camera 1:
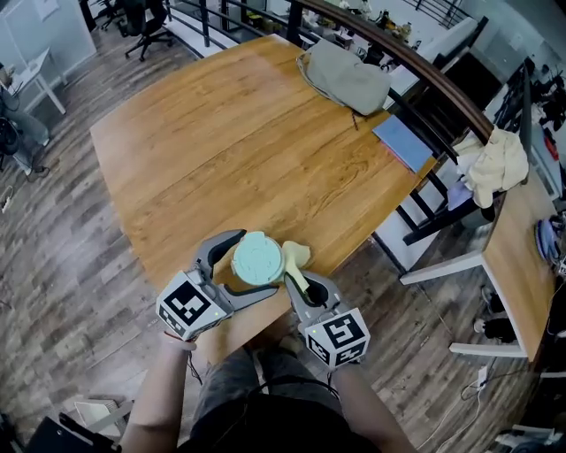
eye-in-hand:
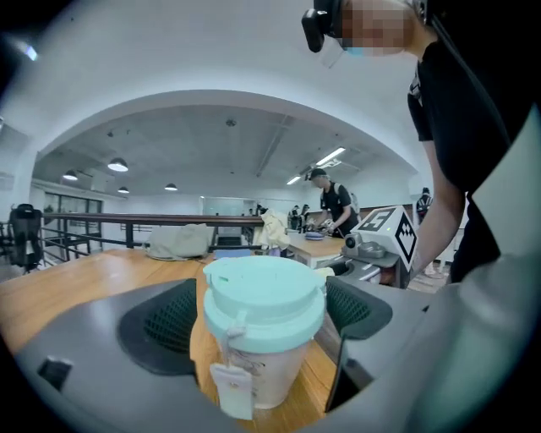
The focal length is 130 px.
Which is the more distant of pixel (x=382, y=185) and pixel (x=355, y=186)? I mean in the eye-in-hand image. Pixel (x=355, y=186).
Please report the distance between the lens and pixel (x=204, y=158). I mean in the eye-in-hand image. Roughly 4.31 m.
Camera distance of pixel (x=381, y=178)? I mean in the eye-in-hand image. Roughly 3.02 m.
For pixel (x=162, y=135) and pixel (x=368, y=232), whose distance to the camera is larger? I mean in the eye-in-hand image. Pixel (x=162, y=135).
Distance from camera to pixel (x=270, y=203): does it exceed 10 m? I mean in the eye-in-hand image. No.
